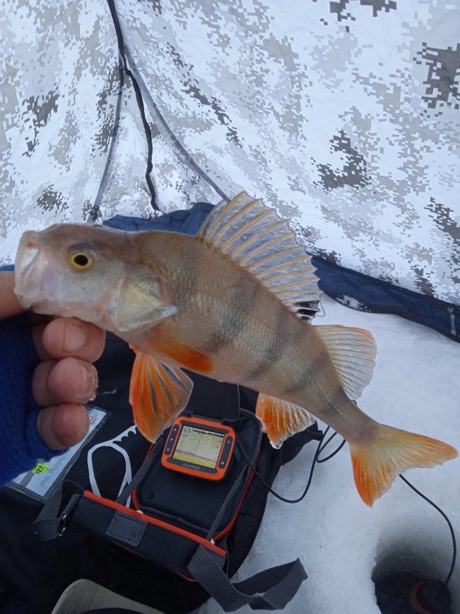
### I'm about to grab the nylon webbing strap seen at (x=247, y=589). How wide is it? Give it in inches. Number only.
1.4

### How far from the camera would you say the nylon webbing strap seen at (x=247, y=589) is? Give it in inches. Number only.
32.0

